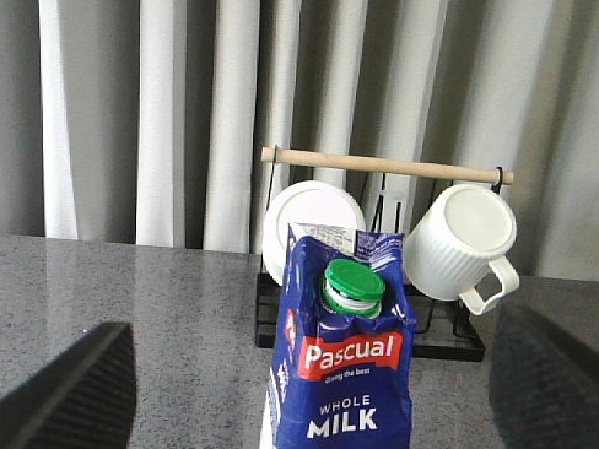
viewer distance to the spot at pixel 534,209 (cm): 78.5
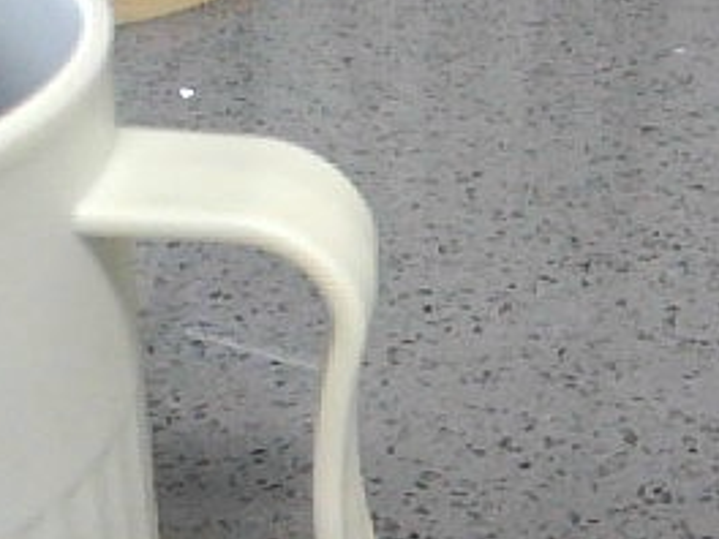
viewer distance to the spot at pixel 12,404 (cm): 13.1
